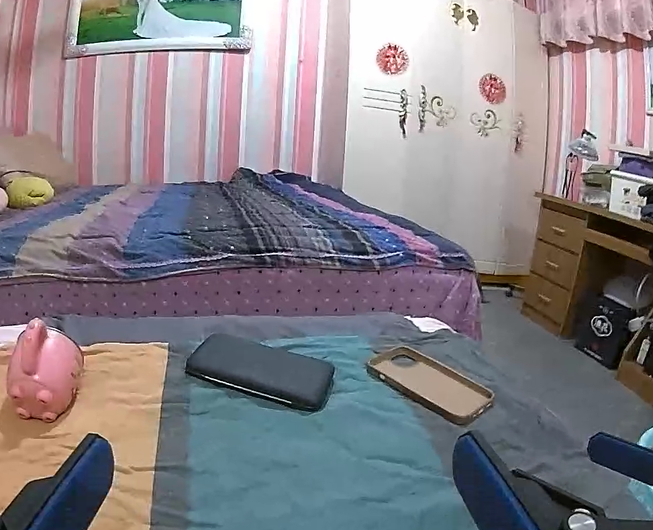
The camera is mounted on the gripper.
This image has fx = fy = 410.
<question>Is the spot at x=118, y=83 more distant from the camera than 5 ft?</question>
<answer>yes</answer>
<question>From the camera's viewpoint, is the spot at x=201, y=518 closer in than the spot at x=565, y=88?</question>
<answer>yes</answer>
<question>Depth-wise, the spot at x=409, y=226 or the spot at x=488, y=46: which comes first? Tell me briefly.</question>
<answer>Looks like the spot at x=409, y=226.</answer>
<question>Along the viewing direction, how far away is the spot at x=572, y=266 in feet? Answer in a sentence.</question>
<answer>It's about 6.3 ft away.</answer>
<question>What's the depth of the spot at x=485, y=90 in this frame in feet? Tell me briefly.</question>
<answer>8.1 ft.</answer>
